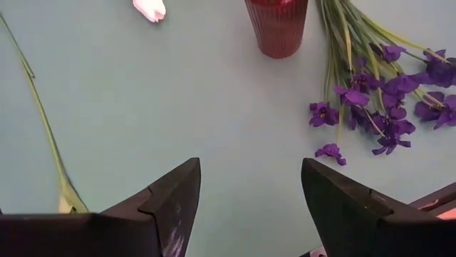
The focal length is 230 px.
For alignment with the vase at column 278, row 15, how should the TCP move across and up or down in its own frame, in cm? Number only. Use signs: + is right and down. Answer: (2.5, -7.6)
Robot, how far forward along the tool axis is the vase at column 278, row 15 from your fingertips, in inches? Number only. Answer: 3.9
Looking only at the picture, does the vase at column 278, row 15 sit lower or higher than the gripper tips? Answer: higher
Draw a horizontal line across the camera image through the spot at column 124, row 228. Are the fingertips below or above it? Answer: above
